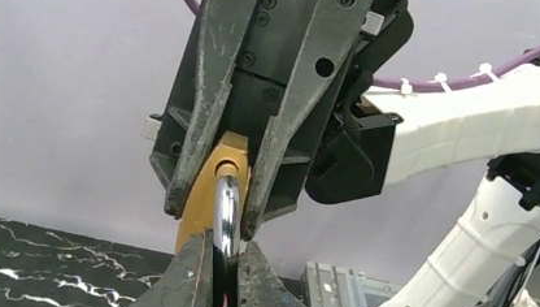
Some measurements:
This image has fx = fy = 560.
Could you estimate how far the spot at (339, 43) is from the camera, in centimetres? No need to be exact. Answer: About 23cm.
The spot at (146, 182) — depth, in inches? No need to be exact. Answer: About 32in.
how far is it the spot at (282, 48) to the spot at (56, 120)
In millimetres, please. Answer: About 600mm.
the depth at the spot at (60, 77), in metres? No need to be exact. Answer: About 0.74m.
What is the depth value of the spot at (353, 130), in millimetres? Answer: About 358mm.
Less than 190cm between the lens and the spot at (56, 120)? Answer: Yes.
